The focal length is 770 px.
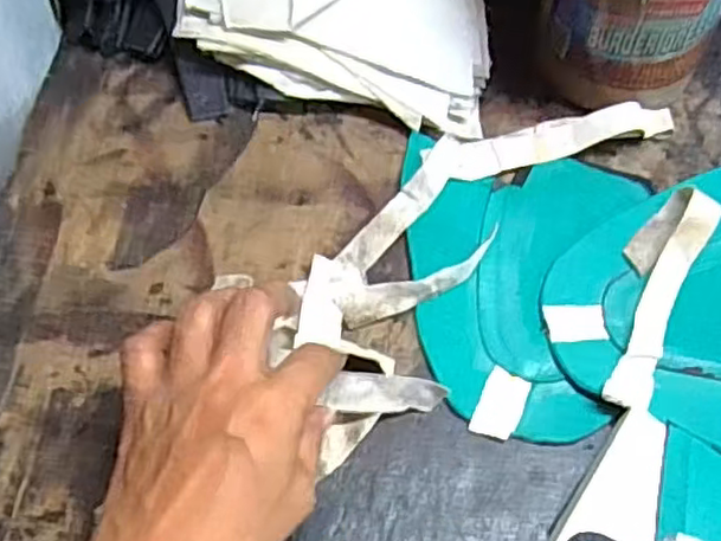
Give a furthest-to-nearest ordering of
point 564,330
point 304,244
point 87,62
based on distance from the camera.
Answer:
point 87,62 → point 304,244 → point 564,330

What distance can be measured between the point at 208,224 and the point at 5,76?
0.151 meters

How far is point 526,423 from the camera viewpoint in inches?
15.07

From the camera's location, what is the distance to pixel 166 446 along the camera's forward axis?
0.971ft

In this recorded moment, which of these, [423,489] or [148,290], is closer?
[423,489]

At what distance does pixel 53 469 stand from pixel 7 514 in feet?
0.086

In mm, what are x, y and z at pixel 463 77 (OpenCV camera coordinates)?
(65, -116, 479)

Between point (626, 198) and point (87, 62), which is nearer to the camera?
point (626, 198)

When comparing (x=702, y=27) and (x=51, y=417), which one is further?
(x=702, y=27)

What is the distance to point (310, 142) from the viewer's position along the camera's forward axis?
0.491 metres

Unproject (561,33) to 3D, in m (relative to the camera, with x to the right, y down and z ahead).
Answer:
(0.125, -0.144, 0.473)

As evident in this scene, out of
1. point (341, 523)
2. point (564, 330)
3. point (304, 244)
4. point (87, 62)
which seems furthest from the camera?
point (87, 62)

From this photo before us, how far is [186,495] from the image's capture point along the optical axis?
28.0 cm

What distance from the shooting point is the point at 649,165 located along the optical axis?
47.3 centimetres

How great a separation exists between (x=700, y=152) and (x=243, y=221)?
0.290 meters

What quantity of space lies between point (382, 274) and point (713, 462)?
0.203 m

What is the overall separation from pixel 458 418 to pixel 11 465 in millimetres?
212

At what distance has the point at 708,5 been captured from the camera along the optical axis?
423 millimetres

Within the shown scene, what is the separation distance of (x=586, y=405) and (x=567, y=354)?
0.029m

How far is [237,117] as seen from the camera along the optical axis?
50.0 centimetres

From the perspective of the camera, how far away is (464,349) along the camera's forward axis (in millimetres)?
407

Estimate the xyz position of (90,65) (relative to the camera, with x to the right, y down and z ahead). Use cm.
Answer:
(-16.2, -12.4, 53.0)

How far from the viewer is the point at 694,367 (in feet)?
1.264
